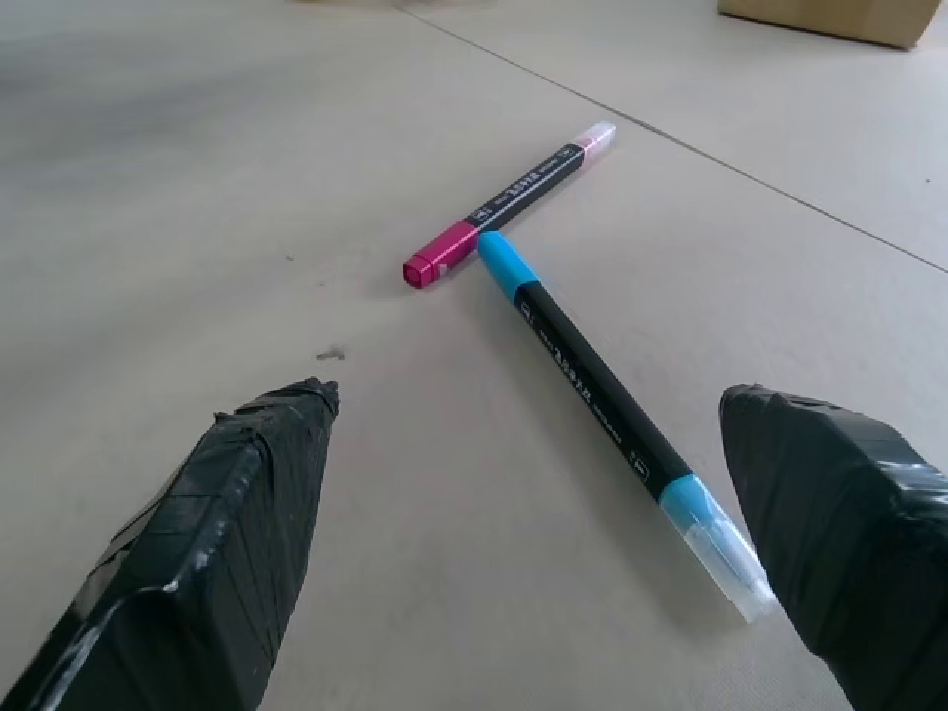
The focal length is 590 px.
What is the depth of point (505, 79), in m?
0.32
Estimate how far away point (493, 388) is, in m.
0.17
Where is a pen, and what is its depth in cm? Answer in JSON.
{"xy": [713, 536], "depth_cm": 12.7}
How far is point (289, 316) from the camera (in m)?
0.19
